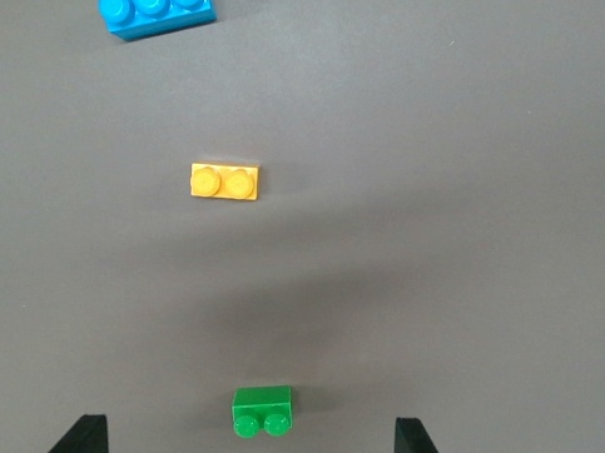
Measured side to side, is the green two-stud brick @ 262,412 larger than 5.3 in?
Nope.
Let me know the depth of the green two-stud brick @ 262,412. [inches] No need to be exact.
20 in.
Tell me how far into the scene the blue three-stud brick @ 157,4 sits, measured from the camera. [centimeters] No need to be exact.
41 cm.
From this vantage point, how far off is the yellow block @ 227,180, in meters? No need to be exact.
0.46 m.
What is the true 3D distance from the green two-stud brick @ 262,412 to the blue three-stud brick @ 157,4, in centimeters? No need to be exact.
41 cm.
